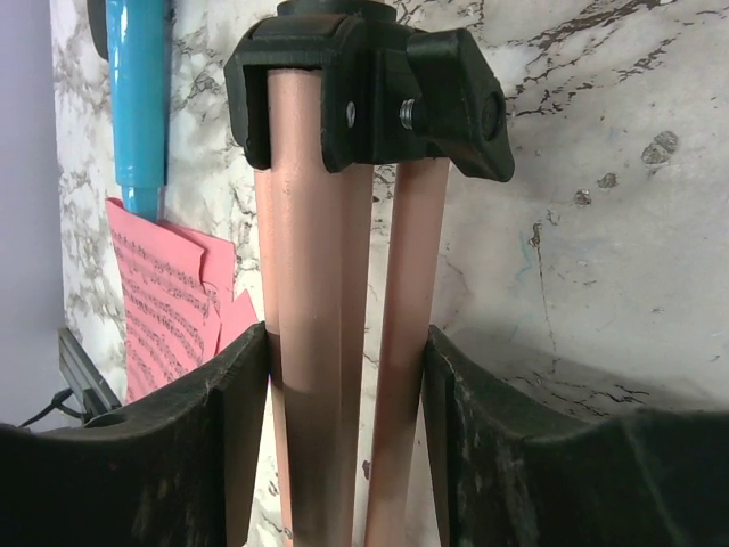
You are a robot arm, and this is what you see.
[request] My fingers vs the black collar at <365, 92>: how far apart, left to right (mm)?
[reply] About 5 mm right, I think.
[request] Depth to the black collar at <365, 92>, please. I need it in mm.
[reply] Close to 89 mm.
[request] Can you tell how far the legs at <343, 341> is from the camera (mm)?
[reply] Roughly 110 mm.
